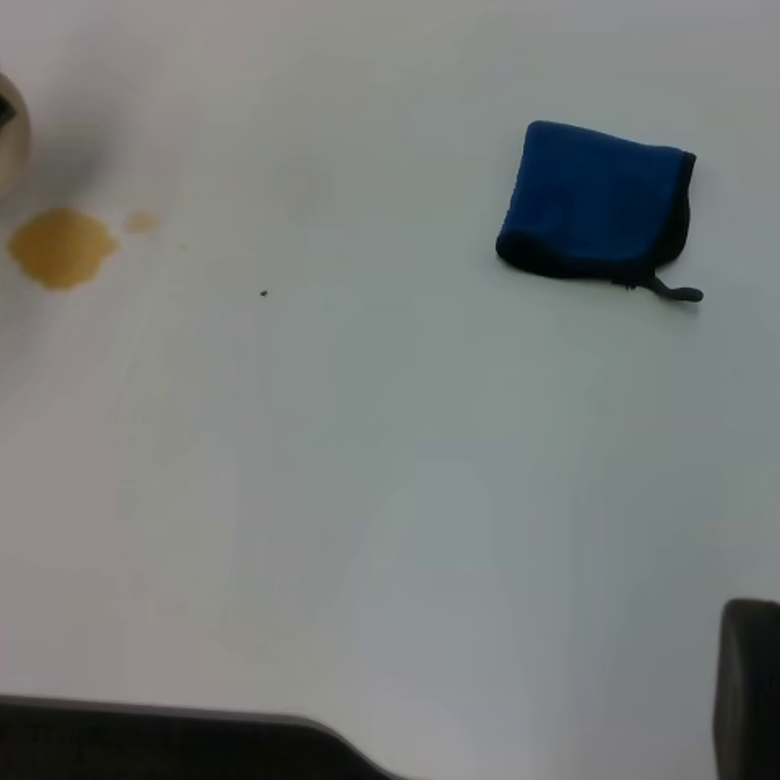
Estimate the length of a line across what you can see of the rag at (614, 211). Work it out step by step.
Physical size ≈ 10.9 cm
Opposite edges: (513, 192), (687, 225)
Size in pixels = √((687 - 513)² + (225 - 192)²) = 177 px
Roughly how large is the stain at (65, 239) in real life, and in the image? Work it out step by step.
Physical size ≈ 5.2 cm
Opposite edges: (35, 280), (84, 215)
Size in pixels = √((84 - 35)² + (280 - 215)²) = 81 px
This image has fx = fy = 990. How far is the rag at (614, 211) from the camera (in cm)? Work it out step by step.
Distance from the camera = focal length · physical size / size in pixels = 990 · 10.9 / 177 = 61.0 cm
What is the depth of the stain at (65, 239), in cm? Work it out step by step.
Distance from the camera = focal length · physical size / size in pixels = 990 · 5.2 / 81 = 63.6 cm
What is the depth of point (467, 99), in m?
0.68
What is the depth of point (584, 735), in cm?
45.2
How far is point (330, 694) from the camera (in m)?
0.46
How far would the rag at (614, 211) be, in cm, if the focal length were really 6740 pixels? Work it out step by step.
Distance from the camera = focal length · physical size / size in pixels = 6740 · 10.9 / 177 = 415.1 cm
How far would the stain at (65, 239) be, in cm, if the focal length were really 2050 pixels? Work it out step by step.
Distance from the camera = focal length · physical size / size in pixels = 2050 · 5.2 / 81 = 131.6 cm
